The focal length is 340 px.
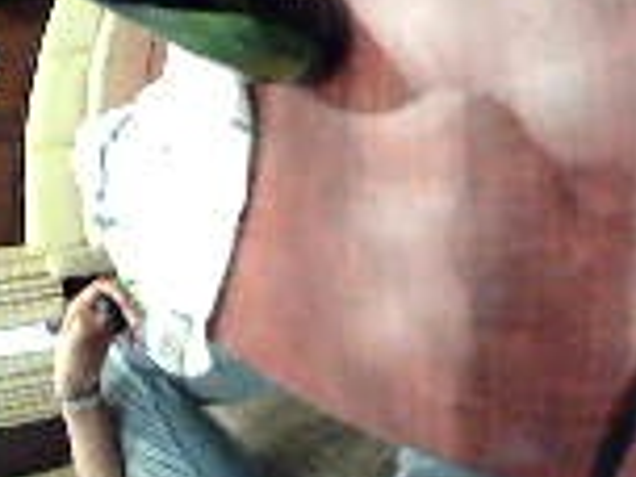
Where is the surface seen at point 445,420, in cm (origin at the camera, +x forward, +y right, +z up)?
(15.0, 5.8, -9.4)

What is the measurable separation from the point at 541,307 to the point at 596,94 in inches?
3.32

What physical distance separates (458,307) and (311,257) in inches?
3.57

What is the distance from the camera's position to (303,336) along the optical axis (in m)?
0.218

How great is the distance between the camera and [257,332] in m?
0.258

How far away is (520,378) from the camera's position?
12.0 cm

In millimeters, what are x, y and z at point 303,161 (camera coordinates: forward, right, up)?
(196, -9, 44)

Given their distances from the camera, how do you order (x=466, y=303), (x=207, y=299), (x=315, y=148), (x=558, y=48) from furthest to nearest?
(x=207, y=299)
(x=315, y=148)
(x=466, y=303)
(x=558, y=48)

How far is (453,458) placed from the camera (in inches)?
5.89

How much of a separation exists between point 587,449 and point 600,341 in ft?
0.182

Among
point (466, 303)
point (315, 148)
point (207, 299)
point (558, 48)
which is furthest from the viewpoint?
point (207, 299)

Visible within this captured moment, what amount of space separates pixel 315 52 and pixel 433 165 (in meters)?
0.084

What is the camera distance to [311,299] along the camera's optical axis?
206 millimetres

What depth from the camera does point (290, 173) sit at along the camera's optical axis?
205 millimetres

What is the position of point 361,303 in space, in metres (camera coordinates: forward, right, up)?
(0.178, 0.022, -0.034)

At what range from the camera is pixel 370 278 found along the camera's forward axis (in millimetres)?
171

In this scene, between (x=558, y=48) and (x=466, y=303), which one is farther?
(x=466, y=303)

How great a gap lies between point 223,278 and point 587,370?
0.254 metres

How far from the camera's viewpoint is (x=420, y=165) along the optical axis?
0.467 feet

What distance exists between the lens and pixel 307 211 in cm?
19.8

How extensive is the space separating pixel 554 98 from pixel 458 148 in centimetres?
4.5

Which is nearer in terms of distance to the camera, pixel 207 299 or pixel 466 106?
pixel 466 106

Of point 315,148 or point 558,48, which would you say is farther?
point 315,148
